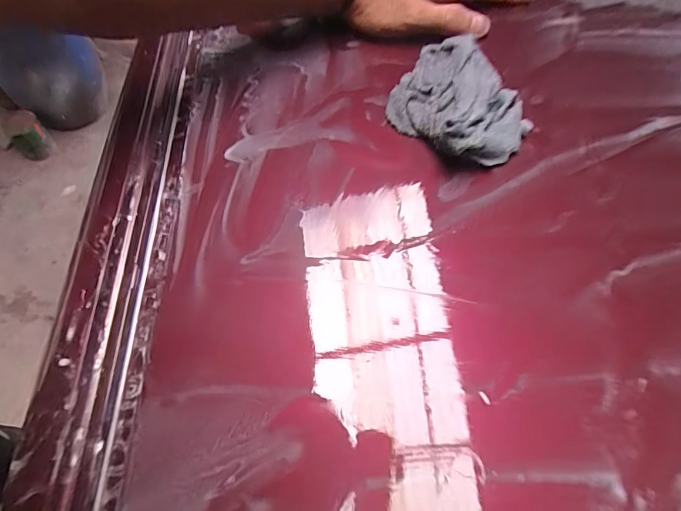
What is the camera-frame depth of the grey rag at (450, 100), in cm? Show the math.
Edge pixels: (407, 72), (516, 152)
Physical size across the view ≈ 10.3 cm
Apparent size = sqrt((516 - 407)^2 + (152 - 72)^2) = 135 px
Focal length ≈ 430 px
Distance = focal length * physical size / apparent size = 430 * 10.3 / 135 = 32.8 cm
